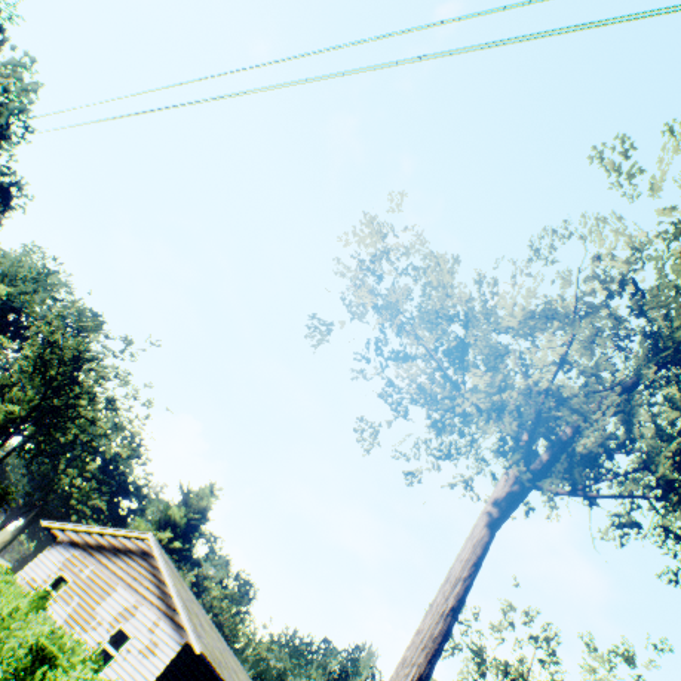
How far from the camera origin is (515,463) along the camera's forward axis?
11175 mm

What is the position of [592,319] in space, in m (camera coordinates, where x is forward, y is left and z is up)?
(14.03, -7.66, 0.62)

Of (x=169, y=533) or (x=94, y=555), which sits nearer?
(x=94, y=555)

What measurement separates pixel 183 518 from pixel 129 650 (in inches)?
1907

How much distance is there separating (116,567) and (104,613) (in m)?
2.13

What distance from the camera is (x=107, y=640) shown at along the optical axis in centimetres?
1919

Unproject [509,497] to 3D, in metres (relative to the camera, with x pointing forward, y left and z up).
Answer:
(10.51, -3.83, -3.52)

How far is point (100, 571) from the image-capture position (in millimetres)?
22059

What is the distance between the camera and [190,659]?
18743 millimetres

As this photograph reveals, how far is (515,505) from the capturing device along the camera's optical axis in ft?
34.2

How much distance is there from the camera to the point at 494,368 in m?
15.8

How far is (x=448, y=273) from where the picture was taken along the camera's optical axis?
16.1m

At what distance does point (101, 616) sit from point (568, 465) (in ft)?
66.5

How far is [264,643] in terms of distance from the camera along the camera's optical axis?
3077 inches

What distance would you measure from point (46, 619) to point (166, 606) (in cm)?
1459

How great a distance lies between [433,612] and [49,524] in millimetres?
23125

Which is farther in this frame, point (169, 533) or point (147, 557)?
point (169, 533)

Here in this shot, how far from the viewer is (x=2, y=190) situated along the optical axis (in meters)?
59.6

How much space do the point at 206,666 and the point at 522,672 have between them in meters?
23.6

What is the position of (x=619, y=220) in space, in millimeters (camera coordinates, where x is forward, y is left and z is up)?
(8823, -5347, 2286)
